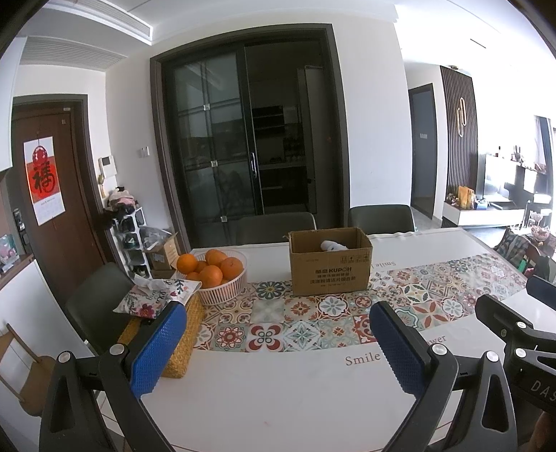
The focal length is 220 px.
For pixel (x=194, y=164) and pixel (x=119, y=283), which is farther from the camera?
pixel (x=194, y=164)
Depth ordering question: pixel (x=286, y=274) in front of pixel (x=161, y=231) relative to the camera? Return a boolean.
true
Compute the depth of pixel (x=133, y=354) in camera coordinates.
about 6.2 cm
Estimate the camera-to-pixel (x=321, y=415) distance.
about 29.3 cm
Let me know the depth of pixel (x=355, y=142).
about 157.8 cm
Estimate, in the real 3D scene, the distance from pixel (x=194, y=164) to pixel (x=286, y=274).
about 147.1 cm
